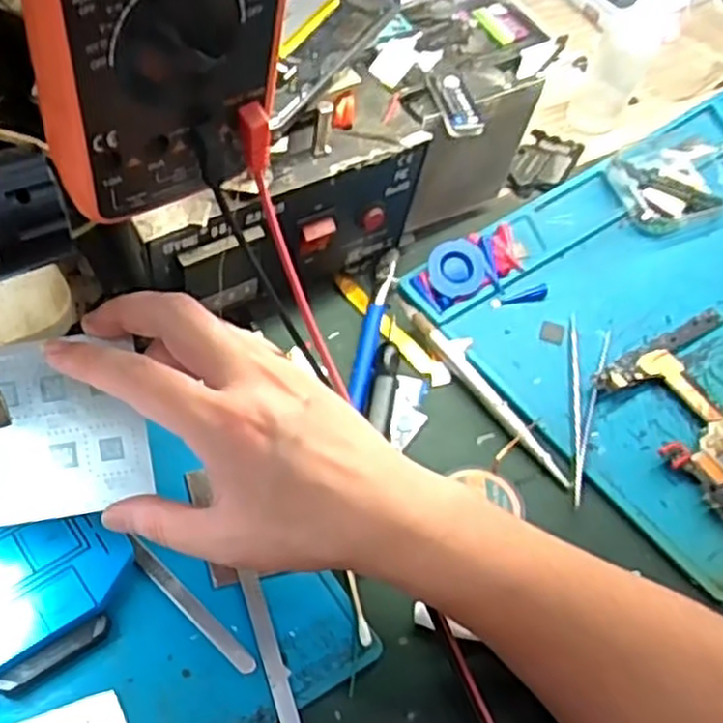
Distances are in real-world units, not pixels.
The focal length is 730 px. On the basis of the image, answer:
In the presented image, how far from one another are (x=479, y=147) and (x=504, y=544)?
27.6 centimetres

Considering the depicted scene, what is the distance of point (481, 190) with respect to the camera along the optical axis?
1.694ft

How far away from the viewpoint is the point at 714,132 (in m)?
0.592

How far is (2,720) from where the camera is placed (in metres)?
0.289

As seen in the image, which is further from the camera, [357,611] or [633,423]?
[633,423]

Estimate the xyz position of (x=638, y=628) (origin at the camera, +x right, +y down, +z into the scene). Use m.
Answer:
(0.106, 0.106, 0.301)

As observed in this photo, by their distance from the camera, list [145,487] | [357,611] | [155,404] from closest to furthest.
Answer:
1. [155,404]
2. [145,487]
3. [357,611]

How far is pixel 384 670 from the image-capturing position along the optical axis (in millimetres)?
341

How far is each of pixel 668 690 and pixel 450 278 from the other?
259 millimetres

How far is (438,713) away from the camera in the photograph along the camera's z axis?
13.13 inches

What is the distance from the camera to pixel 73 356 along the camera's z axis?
0.934ft

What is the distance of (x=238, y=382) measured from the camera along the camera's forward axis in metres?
0.286

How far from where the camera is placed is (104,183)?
0.283 meters

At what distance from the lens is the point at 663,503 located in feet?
1.362

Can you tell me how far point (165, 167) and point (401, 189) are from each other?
0.180 metres

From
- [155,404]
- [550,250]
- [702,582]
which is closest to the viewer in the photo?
[155,404]

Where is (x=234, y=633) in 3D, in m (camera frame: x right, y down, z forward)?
(-0.061, 0.132, 0.336)

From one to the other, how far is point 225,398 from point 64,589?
0.130 metres

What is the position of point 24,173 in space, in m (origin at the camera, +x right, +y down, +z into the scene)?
(-0.088, -0.049, 0.188)

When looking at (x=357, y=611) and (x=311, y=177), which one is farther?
(x=311, y=177)

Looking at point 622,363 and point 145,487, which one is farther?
point 622,363

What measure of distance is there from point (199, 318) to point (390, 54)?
0.382 metres

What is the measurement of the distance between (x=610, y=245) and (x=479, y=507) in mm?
268
